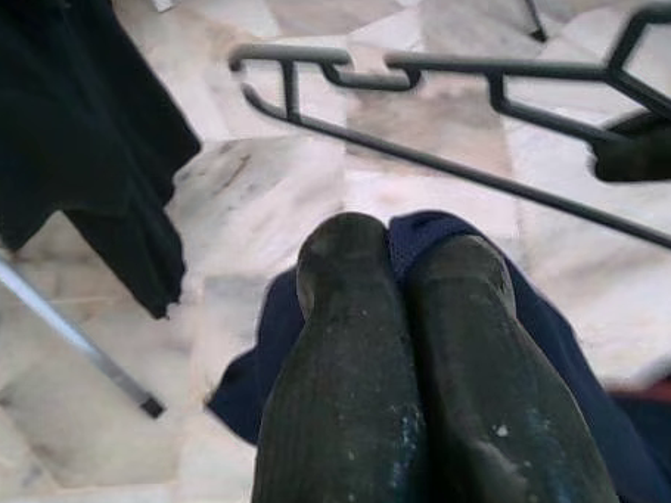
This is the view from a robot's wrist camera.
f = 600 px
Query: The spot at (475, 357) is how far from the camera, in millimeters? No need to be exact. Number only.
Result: 63
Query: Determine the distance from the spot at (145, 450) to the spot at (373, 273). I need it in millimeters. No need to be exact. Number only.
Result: 916
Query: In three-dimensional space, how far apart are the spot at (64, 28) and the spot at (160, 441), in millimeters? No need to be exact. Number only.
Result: 603
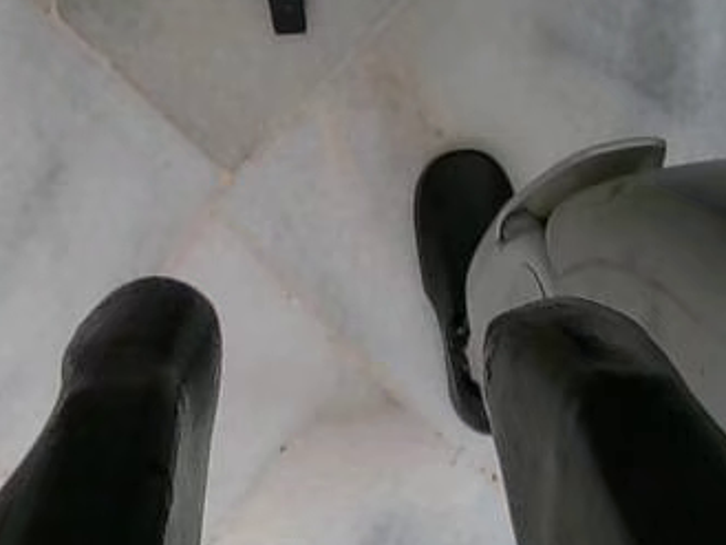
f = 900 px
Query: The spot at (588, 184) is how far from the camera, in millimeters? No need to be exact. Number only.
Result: 289
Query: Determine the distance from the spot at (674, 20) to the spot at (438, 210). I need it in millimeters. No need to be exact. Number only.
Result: 197
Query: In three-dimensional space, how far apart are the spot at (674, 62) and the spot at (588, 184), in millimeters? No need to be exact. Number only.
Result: 364
